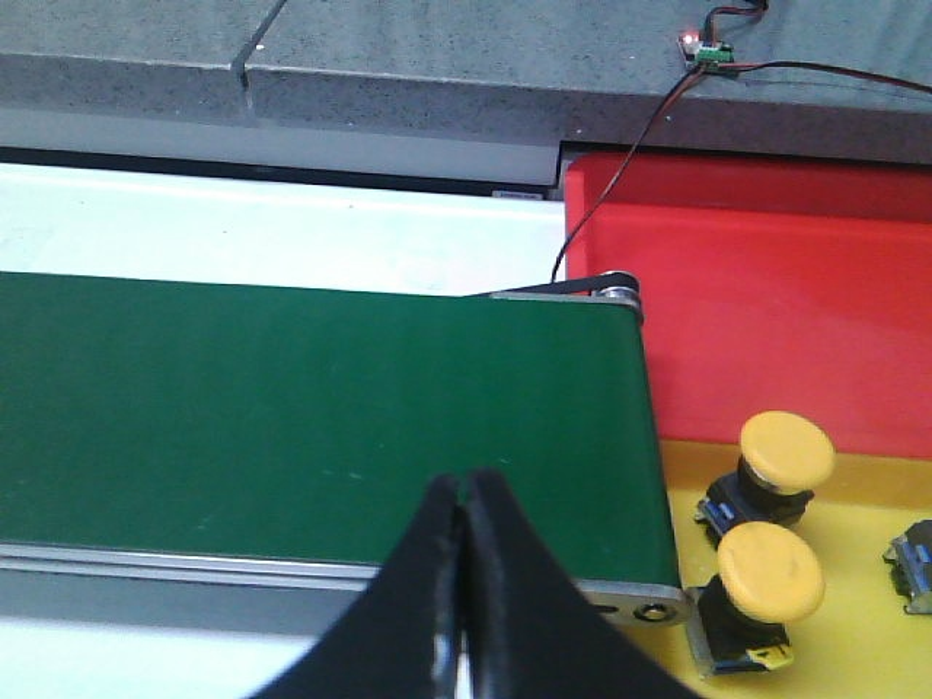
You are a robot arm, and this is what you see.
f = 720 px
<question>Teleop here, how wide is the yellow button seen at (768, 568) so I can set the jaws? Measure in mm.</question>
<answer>Somewhere near 36 millimeters.</answer>
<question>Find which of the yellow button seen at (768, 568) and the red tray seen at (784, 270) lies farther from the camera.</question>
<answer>The red tray is further away.</answer>
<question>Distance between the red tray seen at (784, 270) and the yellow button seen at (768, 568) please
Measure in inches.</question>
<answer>Estimated: 11.0 inches.</answer>
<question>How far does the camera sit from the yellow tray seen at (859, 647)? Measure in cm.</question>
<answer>Roughly 31.7 centimeters.</answer>
